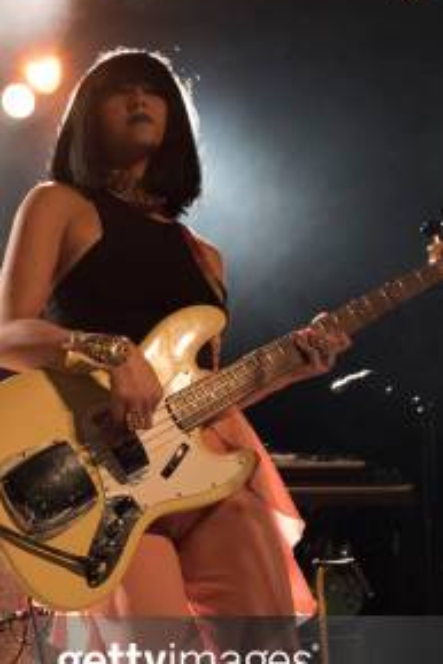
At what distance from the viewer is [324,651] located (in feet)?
13.8

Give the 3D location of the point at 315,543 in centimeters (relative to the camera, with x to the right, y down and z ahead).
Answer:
(63, 141, 581)

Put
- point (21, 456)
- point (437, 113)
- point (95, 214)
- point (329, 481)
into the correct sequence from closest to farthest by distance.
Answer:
1. point (21, 456)
2. point (95, 214)
3. point (329, 481)
4. point (437, 113)

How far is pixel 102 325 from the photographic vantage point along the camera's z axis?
2046 mm

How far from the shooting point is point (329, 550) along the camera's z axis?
544 cm

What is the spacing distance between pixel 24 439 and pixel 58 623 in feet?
2.03

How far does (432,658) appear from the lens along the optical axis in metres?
5.55

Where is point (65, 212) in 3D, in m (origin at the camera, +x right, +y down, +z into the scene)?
(-0.37, -0.27, 2.08)

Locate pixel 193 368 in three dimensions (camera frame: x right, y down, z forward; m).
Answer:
(-0.06, 0.09, 1.99)

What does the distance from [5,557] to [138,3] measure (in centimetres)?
619

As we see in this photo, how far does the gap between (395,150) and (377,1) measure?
105 cm

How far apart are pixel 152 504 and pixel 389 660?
166 inches

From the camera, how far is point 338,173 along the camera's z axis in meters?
6.80

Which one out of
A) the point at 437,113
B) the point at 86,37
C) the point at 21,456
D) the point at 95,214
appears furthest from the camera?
the point at 86,37

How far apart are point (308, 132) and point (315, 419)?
2.18m

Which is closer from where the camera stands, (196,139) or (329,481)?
(196,139)

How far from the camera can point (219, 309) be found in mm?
2075

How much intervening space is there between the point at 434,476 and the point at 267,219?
2.57m

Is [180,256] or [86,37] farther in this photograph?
[86,37]

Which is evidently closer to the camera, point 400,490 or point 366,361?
point 400,490

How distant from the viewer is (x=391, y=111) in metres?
6.46

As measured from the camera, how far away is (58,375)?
1859mm

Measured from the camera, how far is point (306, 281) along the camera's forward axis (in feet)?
22.9
